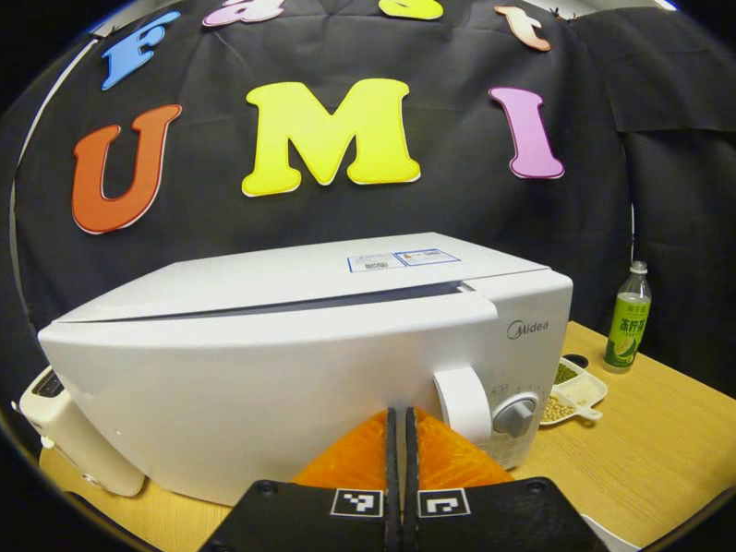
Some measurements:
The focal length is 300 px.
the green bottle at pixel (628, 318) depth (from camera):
12 inches
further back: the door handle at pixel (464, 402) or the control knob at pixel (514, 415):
The control knob
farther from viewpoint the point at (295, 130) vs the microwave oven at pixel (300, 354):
The point at (295, 130)
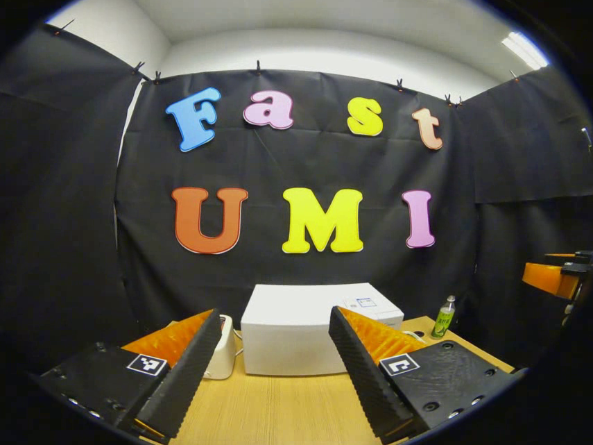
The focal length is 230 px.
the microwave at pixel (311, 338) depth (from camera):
18 inches
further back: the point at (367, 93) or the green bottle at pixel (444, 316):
The point at (367, 93)
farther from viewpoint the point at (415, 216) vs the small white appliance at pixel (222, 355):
The point at (415, 216)
